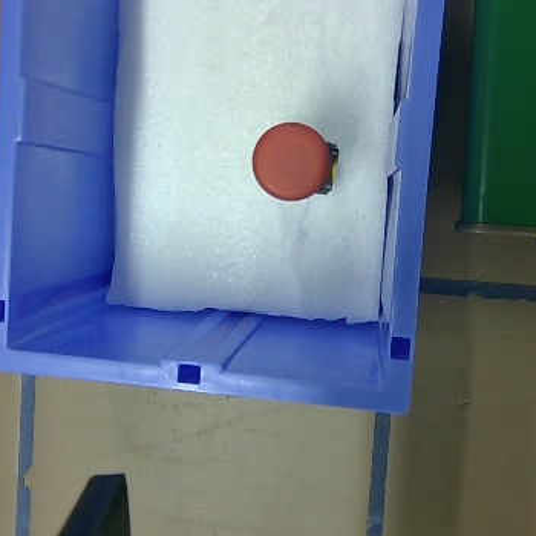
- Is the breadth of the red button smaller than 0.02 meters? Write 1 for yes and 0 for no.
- 0
